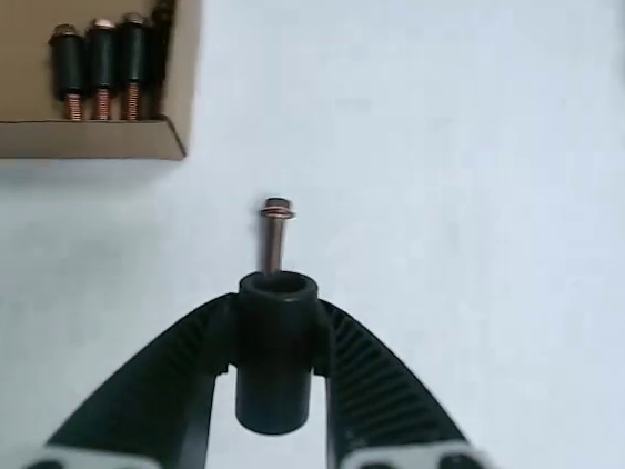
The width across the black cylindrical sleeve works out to 19 millimeters.
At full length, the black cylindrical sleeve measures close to 41 millimeters.
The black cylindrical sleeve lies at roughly 121 millimeters from the camera.
